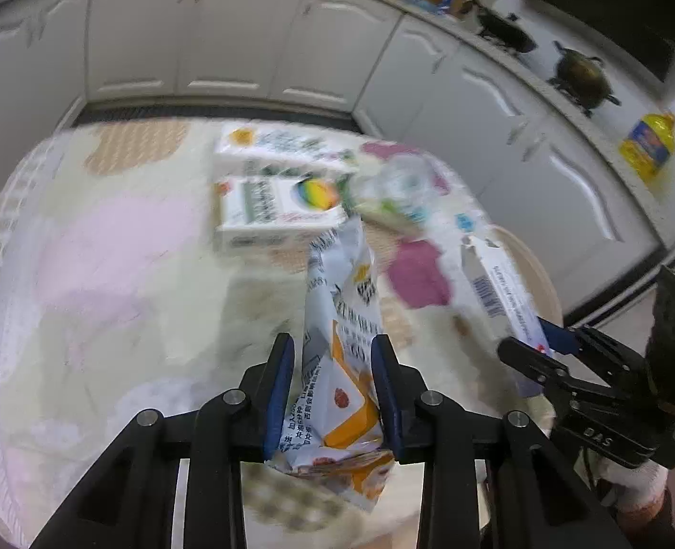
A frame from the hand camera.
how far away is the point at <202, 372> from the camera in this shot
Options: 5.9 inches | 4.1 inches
5.9 inches
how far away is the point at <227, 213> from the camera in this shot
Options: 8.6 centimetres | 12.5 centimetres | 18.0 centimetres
18.0 centimetres
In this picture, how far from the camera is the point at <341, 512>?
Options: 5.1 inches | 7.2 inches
5.1 inches
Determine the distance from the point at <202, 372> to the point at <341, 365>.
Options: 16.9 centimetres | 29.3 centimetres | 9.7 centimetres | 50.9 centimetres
9.7 centimetres
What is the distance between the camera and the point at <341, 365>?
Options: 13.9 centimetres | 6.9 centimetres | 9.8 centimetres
9.8 centimetres
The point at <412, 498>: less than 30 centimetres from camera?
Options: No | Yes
Yes
